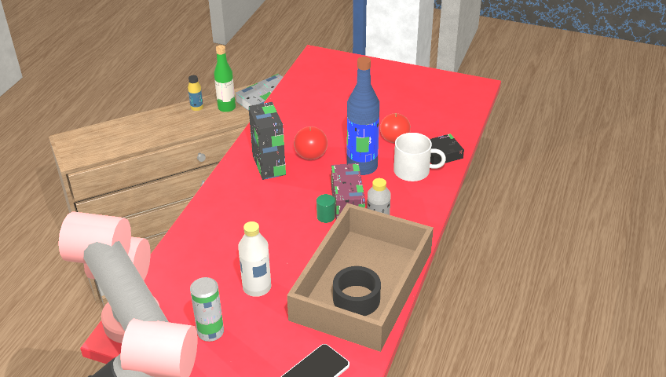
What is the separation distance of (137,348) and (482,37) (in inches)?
134.83

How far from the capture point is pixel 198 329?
5.563 feet

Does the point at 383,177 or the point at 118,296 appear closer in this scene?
the point at 118,296

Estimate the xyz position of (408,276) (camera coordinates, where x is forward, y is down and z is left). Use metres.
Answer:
(1.747, 0.178, -0.153)

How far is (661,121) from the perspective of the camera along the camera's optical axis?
386.0 cm

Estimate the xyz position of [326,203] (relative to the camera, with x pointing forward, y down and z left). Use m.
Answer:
(1.947, 0.033, 0.015)

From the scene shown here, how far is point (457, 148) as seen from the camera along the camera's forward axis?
2.132 m

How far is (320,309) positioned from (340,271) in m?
0.125

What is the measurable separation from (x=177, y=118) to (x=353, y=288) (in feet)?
4.208

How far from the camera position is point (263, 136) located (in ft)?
6.594

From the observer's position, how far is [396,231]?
188.5 centimetres

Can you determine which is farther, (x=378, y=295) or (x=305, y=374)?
(x=378, y=295)

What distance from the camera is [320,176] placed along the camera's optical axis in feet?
6.891

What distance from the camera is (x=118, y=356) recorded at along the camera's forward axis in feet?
4.537

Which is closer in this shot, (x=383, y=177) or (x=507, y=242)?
(x=383, y=177)

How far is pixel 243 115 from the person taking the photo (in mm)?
2891

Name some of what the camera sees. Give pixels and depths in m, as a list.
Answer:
- can [206,309]: 1.645 m
- bottle [379,197]: 1.912 m

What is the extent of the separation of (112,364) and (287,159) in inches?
34.89
